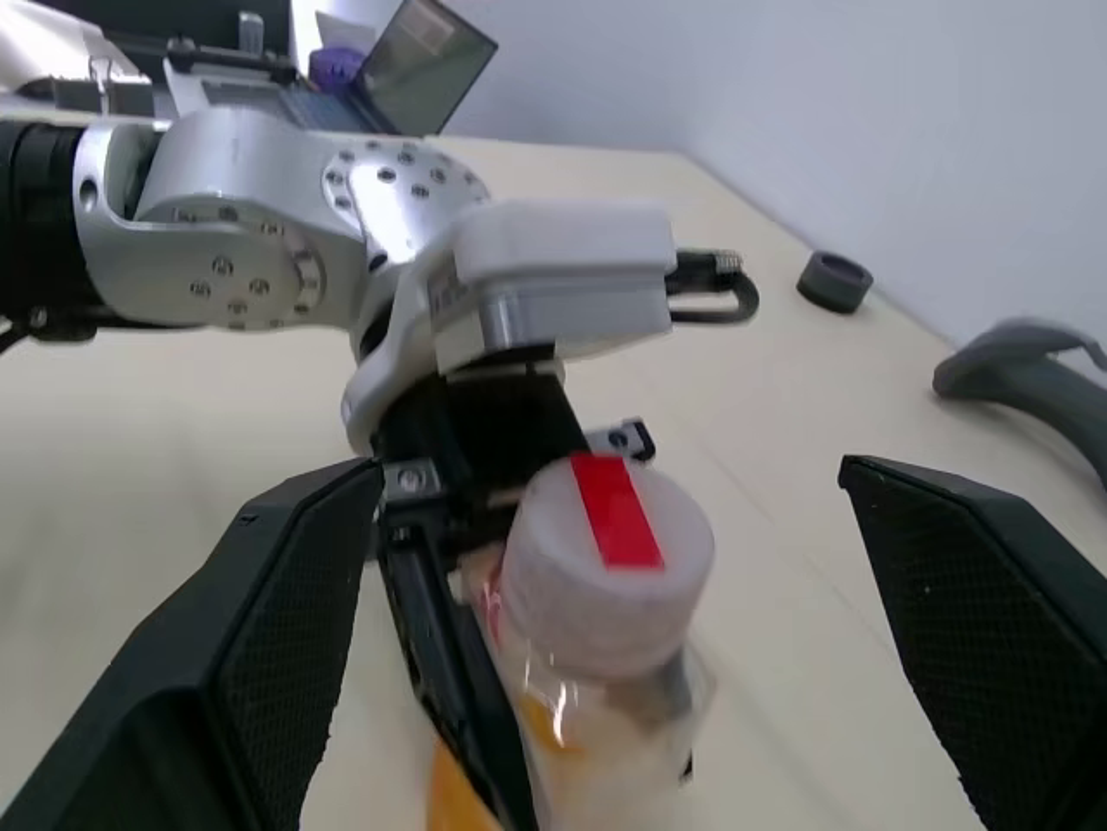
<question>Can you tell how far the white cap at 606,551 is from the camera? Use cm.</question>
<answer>12.4 cm</answer>
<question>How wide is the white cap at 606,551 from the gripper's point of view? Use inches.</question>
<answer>1.4 in</answer>
